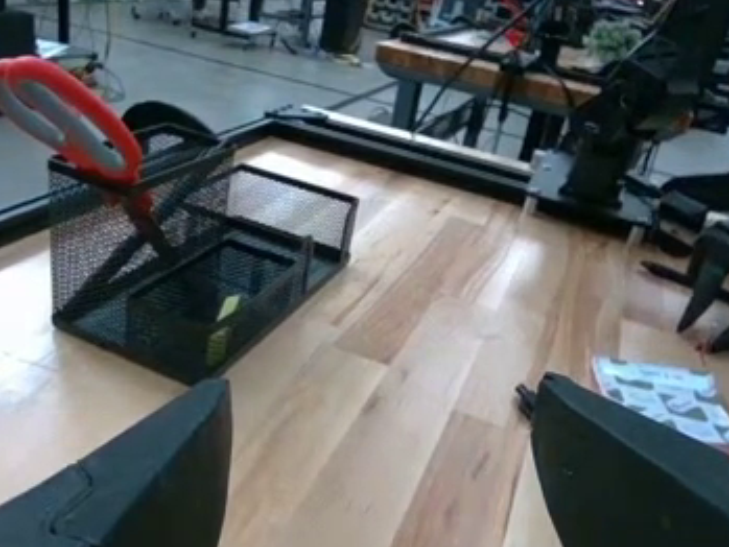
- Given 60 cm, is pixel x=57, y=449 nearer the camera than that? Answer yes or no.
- Yes.
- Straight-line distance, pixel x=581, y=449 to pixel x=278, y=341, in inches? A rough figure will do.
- The distance is about 12 in.
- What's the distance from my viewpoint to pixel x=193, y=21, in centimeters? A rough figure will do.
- The depth is 436 cm.
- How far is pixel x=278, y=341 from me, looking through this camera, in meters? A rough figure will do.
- 0.39 m.
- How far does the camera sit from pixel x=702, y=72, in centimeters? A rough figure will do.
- I'd say 60 cm.
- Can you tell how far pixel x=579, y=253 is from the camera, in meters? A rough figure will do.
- Pixel x=579, y=253 sits about 0.59 m away.
